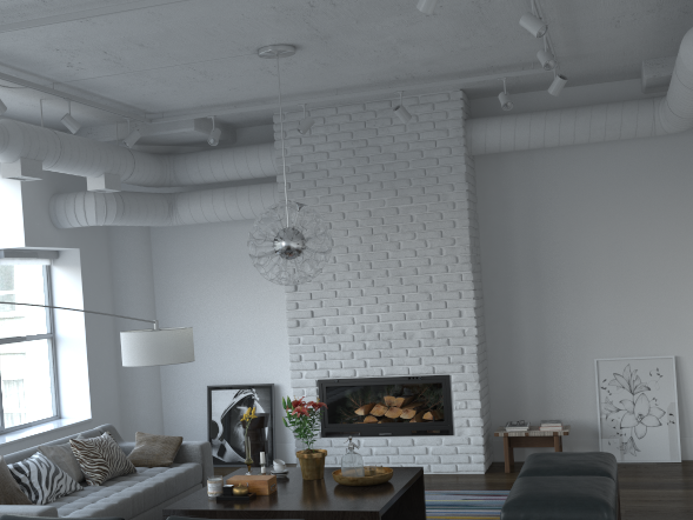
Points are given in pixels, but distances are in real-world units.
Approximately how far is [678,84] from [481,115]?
274 centimetres

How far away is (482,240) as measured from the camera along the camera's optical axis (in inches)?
371

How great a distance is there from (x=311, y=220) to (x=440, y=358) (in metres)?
2.69

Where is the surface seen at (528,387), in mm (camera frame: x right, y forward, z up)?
(1593, 9321, -1125)

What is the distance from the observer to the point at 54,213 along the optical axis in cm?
894

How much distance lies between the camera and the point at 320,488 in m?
6.43

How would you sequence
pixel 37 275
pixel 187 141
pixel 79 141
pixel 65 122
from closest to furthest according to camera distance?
1. pixel 65 122
2. pixel 79 141
3. pixel 187 141
4. pixel 37 275

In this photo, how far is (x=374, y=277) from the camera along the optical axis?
906 centimetres

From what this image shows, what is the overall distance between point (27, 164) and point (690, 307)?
550cm

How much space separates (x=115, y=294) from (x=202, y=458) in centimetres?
280

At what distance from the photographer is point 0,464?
20.5 feet

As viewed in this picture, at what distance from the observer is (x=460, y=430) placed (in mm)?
8873

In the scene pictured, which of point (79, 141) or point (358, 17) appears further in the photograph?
point (79, 141)

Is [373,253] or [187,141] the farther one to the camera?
[187,141]

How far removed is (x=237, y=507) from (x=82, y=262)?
4.18 meters

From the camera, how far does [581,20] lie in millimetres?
6855

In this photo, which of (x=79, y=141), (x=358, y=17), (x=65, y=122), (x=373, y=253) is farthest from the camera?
(x=373, y=253)

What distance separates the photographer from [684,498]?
753 centimetres

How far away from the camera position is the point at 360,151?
29.9 ft

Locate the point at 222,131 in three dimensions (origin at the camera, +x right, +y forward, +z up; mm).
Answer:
(-1147, 9671, 1194)

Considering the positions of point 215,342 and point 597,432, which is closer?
point 597,432

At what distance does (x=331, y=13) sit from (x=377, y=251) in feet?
10.7

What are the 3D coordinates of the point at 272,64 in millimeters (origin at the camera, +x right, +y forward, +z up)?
(-520, 7317, 1362)
